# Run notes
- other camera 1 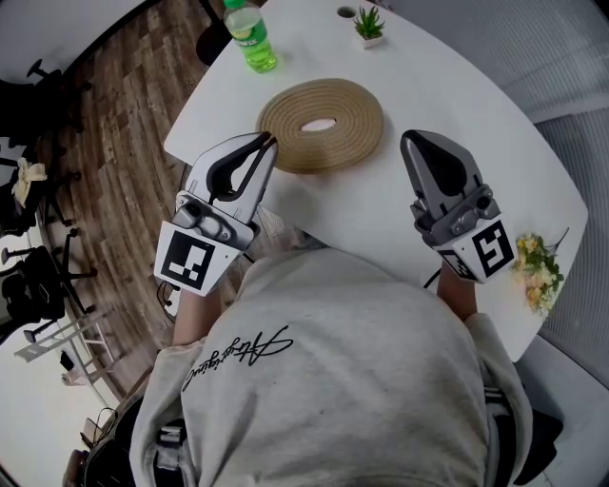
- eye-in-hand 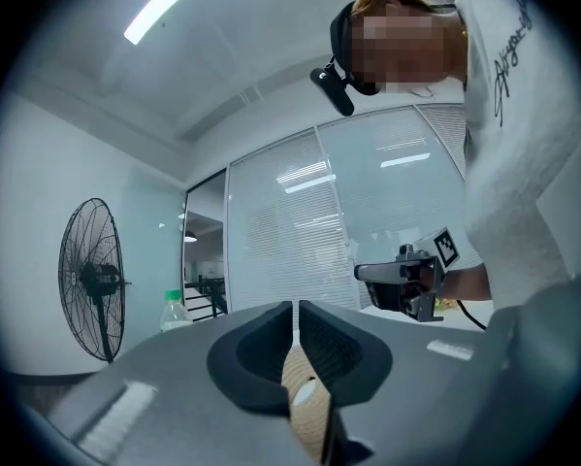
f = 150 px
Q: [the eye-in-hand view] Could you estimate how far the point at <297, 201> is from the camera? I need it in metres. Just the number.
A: 1.22
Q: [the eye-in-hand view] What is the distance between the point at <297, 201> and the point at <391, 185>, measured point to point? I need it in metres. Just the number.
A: 0.77
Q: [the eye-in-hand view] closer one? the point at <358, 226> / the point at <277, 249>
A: point at <358, 226>
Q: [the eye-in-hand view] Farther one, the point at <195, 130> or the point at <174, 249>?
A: point at <195, 130>
